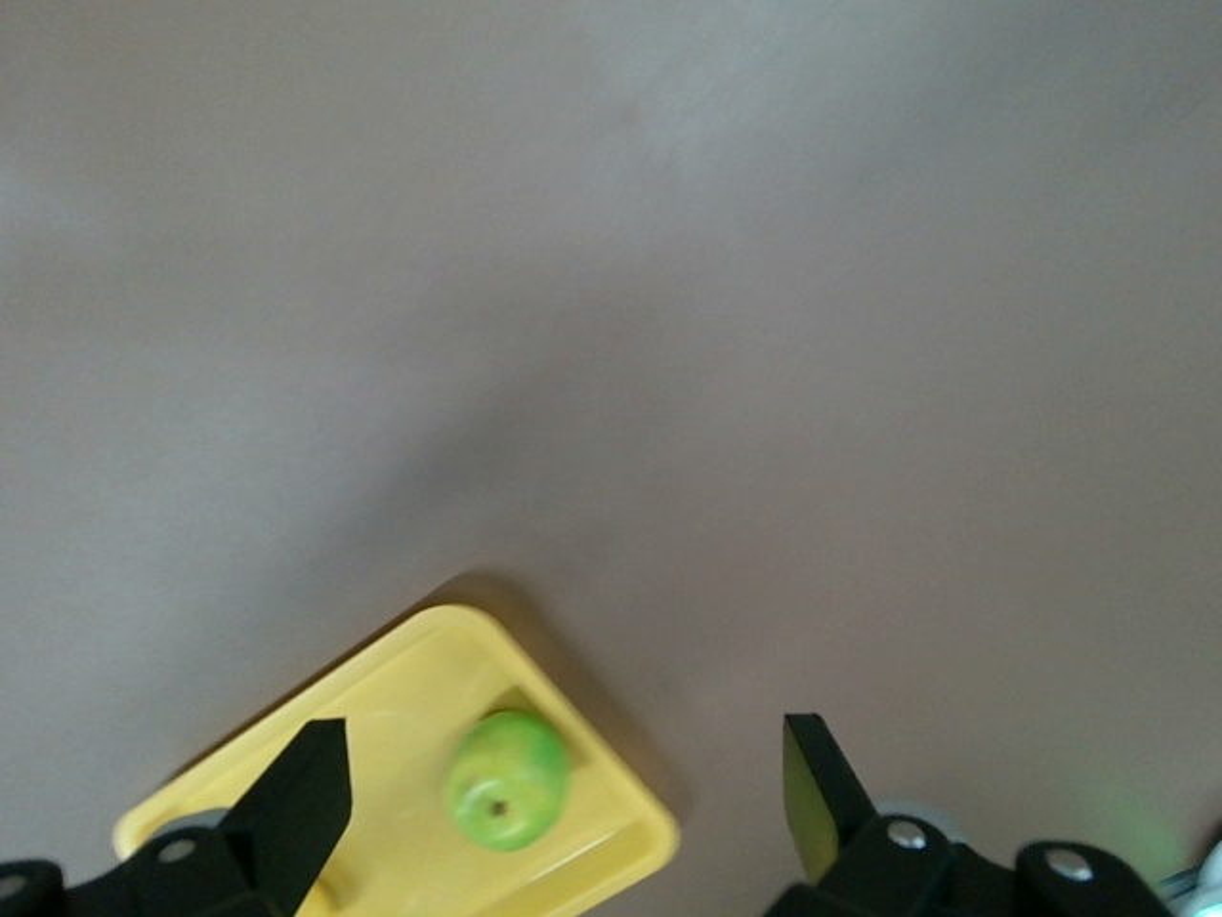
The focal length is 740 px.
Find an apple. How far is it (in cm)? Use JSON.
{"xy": [508, 780], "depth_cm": 46.8}
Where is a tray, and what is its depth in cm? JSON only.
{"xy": [411, 698], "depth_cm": 51.9}
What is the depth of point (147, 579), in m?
0.488
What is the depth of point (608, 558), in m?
0.489
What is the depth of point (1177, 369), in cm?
45.2
